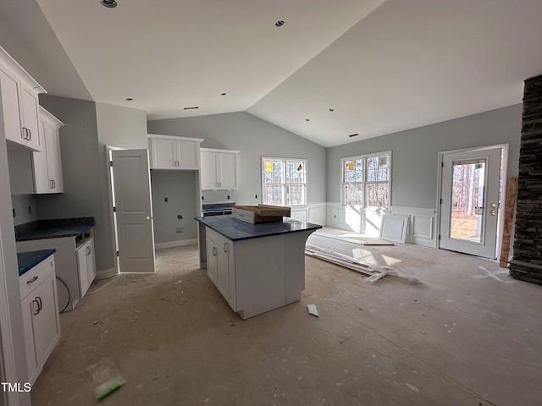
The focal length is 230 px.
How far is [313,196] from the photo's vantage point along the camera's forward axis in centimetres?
736

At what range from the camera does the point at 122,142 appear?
3668 millimetres

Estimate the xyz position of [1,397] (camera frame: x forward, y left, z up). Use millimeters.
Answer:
(995, 1180, -854)

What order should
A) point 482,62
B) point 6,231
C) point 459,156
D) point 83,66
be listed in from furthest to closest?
point 459,156 > point 482,62 > point 83,66 > point 6,231

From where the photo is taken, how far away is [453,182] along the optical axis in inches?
180

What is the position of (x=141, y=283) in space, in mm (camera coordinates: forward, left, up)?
(3320, 1887, -1181)

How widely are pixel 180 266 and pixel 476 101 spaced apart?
19.1ft

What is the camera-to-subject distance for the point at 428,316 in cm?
239

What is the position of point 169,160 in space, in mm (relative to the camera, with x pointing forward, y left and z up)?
(4621, 2057, 869)

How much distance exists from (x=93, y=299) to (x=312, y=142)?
6459mm

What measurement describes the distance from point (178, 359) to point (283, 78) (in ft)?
14.0

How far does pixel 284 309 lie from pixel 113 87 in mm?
3555

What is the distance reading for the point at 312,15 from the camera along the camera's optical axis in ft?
8.00

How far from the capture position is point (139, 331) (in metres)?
2.24

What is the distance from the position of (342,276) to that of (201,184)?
3400 millimetres

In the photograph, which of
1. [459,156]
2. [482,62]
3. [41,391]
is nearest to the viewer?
[41,391]

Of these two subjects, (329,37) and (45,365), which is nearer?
(45,365)

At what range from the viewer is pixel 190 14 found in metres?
2.03

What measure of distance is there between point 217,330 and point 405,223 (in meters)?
4.92

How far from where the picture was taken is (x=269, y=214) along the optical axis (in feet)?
9.59

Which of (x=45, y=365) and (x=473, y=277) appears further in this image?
(x=473, y=277)

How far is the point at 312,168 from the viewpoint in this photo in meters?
7.29

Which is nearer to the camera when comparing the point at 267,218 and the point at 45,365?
the point at 45,365
